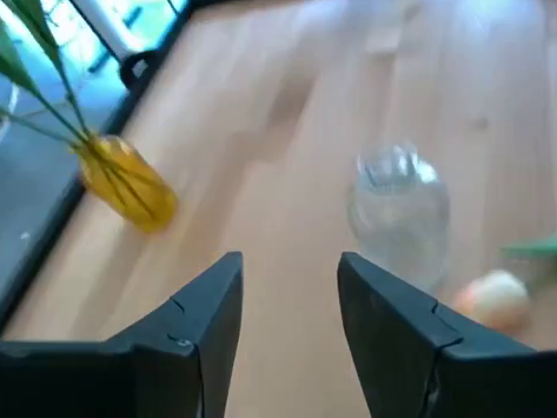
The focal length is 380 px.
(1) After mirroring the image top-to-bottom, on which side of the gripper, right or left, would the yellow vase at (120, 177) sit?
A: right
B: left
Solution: B
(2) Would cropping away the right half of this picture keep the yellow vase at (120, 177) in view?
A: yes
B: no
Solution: A
